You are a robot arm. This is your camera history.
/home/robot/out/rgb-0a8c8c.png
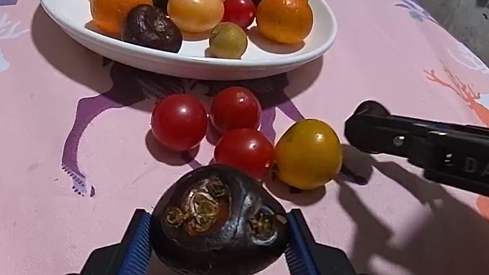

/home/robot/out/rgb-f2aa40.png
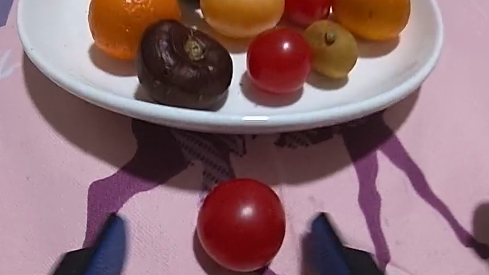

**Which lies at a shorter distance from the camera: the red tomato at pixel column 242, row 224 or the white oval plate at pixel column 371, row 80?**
red tomato

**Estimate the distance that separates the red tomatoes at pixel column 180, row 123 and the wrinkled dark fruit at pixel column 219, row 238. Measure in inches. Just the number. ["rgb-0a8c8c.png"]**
3

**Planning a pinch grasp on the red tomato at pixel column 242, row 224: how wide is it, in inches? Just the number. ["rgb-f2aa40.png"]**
1

